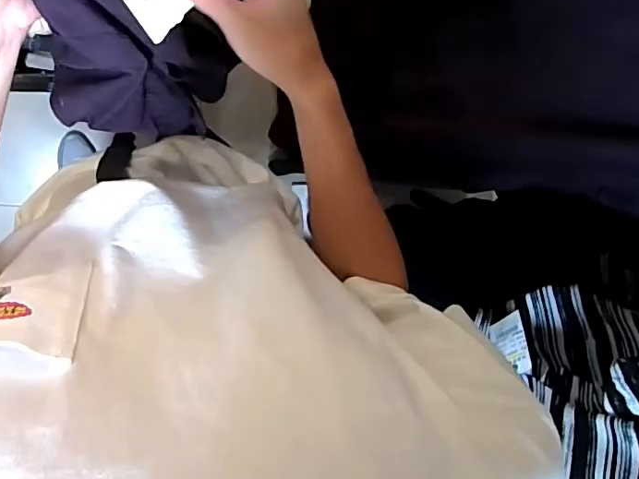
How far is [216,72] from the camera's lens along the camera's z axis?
0.47m

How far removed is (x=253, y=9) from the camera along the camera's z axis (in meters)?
0.32

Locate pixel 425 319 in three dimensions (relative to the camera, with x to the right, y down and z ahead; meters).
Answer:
(0.073, 0.054, 0.374)

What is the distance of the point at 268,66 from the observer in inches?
13.37

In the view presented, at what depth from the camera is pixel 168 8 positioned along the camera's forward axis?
12.55 inches

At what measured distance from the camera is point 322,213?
1.377 ft

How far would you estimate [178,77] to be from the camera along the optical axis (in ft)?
1.39

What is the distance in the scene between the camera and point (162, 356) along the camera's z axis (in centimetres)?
28.6

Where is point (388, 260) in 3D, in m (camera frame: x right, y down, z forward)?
(0.056, 0.018, 0.451)

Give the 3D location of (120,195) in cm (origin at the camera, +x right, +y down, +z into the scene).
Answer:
(-14.6, -3.2, 39.9)

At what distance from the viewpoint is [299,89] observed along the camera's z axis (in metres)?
0.35

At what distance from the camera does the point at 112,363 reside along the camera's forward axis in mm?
275
